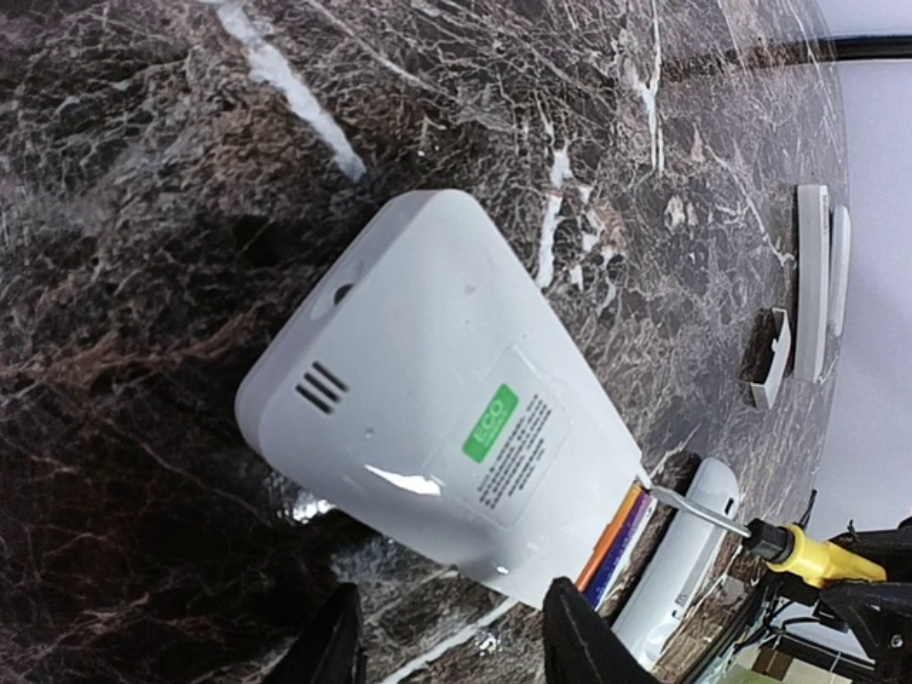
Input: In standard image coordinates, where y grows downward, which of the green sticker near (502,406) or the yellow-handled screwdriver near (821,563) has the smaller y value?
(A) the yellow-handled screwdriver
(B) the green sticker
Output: B
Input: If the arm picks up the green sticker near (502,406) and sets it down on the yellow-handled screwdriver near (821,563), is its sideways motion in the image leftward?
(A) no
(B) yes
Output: A
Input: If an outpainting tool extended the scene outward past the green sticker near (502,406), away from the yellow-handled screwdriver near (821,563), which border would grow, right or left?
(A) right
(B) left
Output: B
